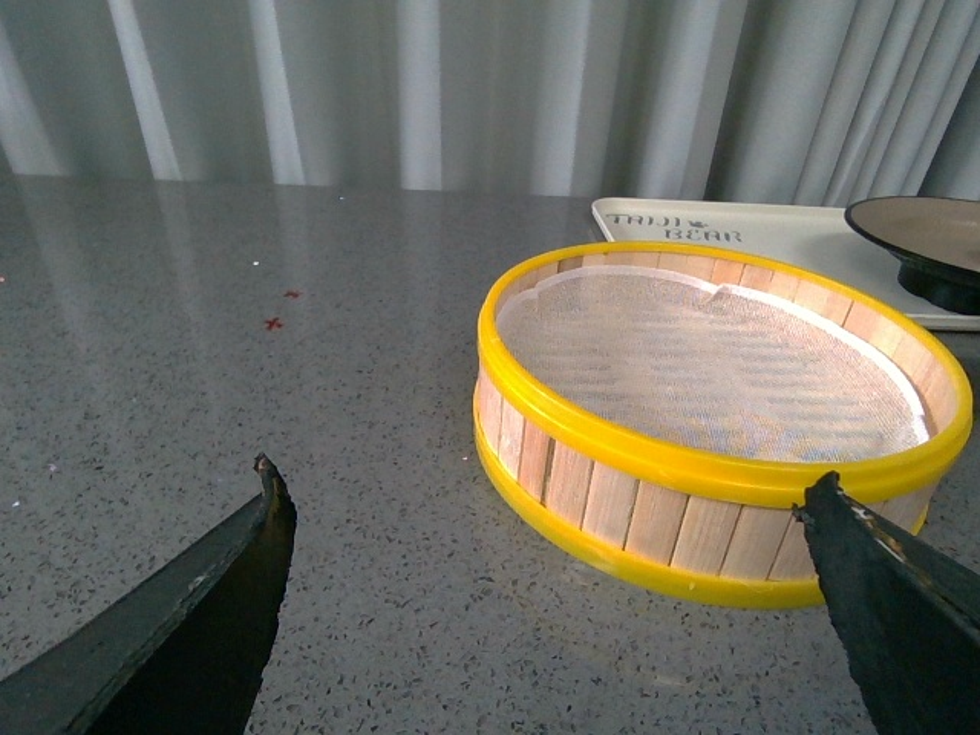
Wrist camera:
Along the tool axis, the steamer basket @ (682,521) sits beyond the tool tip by 3.3 in.
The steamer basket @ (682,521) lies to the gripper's right.
